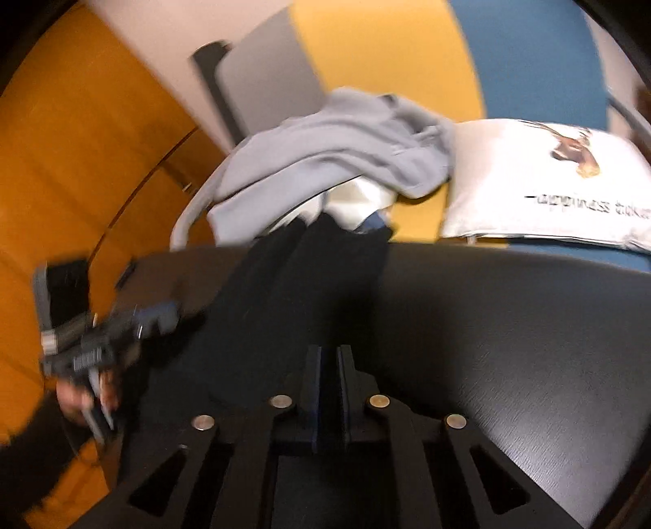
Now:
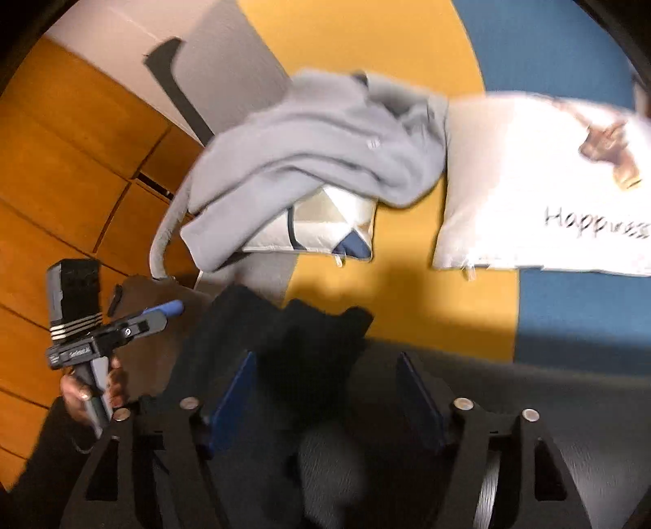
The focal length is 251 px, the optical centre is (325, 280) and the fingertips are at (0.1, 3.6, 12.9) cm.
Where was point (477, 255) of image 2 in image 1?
[475, 225]
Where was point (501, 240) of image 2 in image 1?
[494, 214]
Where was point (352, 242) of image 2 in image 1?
[374, 221]
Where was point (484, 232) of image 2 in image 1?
[481, 208]
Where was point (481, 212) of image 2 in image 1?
[478, 195]
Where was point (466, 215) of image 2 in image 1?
[467, 197]
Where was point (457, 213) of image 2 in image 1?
[460, 197]
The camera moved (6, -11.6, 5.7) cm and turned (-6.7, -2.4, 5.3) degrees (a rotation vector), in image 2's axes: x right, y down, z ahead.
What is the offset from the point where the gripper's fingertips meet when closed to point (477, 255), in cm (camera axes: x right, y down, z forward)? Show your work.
Match in image 1: (475, 225)
Lens distortion: too large to triangulate
Estimated depth ≈ 25.6 cm
Right of the camera ≈ 17.9 cm
Down from the camera ≈ -3.0 cm
From the fingertips = (right, down, depth) - fingertips = (17.9, -3.0, 25.6) - (0.1, 3.6, 12.9) = (17.8, -6.6, 12.7) cm
Would the fingertips close on that exact spot? no
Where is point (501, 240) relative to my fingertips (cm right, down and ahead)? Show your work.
Match in image 1: (494, 214)
Lens distortion: too large to triangulate
Estimated depth ≈ 23.6 cm
Right of the camera ≈ 20.6 cm
Down from the camera ≈ -4.7 cm
From the fingertips = (right, down, depth) - fingertips = (20.6, -4.7, 23.6) - (0.1, 3.6, 12.9) = (20.5, -8.3, 10.7) cm
Would the fingertips close on that exact spot? no
